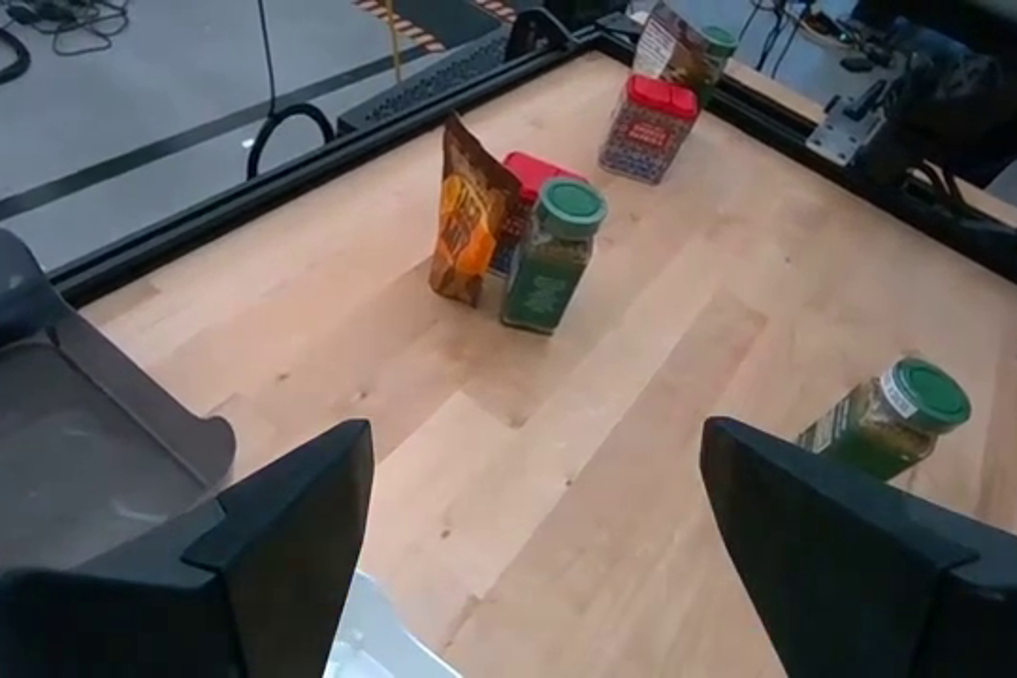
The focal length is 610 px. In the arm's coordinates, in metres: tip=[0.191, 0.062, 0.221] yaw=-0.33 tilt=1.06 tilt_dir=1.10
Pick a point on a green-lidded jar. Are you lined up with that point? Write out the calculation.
Green-lidded jar: at (880, 430)
Spot straight below the gripper: below the picture
Offset right in the picture ≈ 0.265 m
Offset up in the picture ≈ 0.131 m
Picture right, in the arm's axes = (cos(yaw), sin(yaw)) = (cos(-0.33), sin(-0.33)) = (0.946, -0.324)
Picture up, in the arm's axes = (-sin(yaw), cos(yaw)) = (0.324, 0.946)
Move = offset right × picture right + offset up × picture up = 0.265 × (0.946, -0.324) + 0.131 × (0.324, 0.946) = (0.293, 0.038) m
New position = tip + move = (0.191, 0.062) + (0.293, 0.038) = (0.484, 0.100) m
Distance to move = √(0.293² + 0.038²) = 0.295 m
Lined up (within 0.02 m)? 0.295 ≥ 0.02, so no
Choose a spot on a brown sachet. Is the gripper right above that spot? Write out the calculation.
Brown sachet: at (479, 189)
Spot straight below the gripper: below the picture
Offset right in the picture ≈ 0.025 m
Offset up in the picture ≈ 0.263 m
Picture right, in the arm's axes = (cos(yaw), sin(yaw)) = (cos(-0.33), sin(-0.33)) = (0.946, -0.324)
Picture up, in the arm's axes = (-sin(yaw), cos(yaw)) = (0.324, 0.946)
Move = offset right × picture right + offset up × picture up = 0.025 × (0.946, -0.324) + 0.263 × (0.324, 0.946) = (0.109, 0.241) m
New position = tip + move = (0.191, 0.062) + (0.109, 0.241) = (0.300, 0.303) m
Distance to move = √(0.109² + 0.241²) = 0.265 m
Lined up (within 0.02 m)? 0.265 ≥ 0.02, so no
